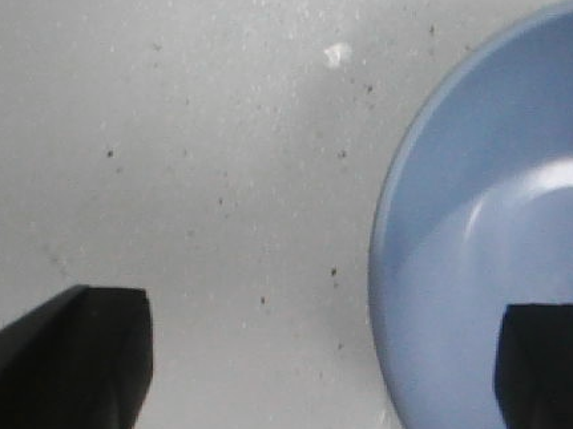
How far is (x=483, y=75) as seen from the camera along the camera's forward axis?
6.32 inches

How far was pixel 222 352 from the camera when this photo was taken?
210 mm

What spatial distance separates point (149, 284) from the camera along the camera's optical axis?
0.21 meters

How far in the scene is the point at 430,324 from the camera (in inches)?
7.69

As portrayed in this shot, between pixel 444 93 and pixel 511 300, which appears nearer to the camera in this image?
pixel 444 93

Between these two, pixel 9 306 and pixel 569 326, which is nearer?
pixel 569 326

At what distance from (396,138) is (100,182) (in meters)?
0.10

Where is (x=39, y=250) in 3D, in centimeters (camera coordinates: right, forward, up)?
(-7.9, 21.7, -1.1)

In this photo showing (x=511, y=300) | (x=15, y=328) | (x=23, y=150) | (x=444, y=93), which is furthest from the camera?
(x=23, y=150)

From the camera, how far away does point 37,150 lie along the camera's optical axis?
22.0cm

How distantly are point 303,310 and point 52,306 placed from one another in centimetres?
11.4

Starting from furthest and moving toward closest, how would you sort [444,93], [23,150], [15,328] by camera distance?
[23,150] → [444,93] → [15,328]

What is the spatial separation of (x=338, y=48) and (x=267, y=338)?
0.319 feet

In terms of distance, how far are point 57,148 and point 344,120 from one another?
94 millimetres

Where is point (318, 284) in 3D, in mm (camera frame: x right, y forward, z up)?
(10, 209, -23)

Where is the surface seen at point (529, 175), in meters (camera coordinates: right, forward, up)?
(0.078, 0.203, 0.012)

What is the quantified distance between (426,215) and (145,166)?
92 mm

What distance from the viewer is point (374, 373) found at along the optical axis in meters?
0.21

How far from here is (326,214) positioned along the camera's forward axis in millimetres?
211

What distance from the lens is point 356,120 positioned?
0.21 meters

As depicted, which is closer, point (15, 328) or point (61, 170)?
point (15, 328)

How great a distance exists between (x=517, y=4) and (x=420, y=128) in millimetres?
86

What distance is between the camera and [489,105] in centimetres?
17.5
